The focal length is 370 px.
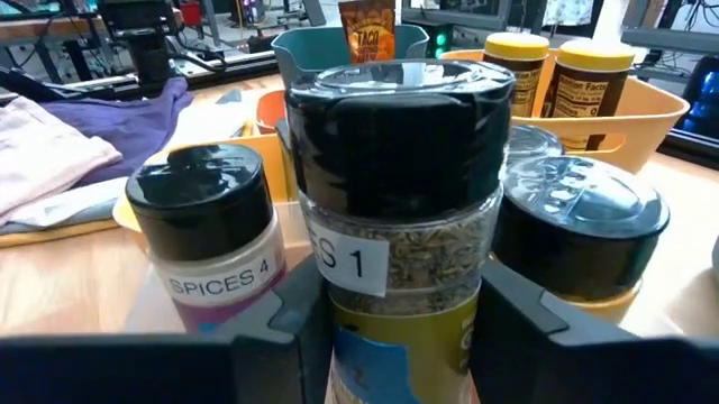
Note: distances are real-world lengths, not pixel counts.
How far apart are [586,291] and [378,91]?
0.082 metres

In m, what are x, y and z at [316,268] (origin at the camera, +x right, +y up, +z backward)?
(-0.010, -0.016, -0.088)

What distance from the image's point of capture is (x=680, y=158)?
0.345m

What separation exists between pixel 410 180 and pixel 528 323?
0.034 m

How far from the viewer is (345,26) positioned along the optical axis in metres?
0.498

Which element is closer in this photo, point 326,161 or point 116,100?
point 326,161

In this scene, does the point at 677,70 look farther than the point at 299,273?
Yes

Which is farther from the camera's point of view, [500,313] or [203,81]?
[203,81]

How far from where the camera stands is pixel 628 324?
19.9 centimetres

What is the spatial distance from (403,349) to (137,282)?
0.733ft

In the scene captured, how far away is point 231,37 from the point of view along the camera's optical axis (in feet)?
15.846

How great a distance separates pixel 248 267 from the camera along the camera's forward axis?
12.7cm

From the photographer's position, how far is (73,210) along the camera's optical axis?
0.914ft

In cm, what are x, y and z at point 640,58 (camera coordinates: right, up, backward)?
(214.4, 109.1, -276.4)

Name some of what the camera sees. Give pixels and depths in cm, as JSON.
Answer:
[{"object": "shiny black plastic lid", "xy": [396, 121], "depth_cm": 5.6}]

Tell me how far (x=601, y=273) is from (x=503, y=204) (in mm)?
30

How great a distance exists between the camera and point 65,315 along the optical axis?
21.7 centimetres

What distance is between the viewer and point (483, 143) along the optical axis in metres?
0.060
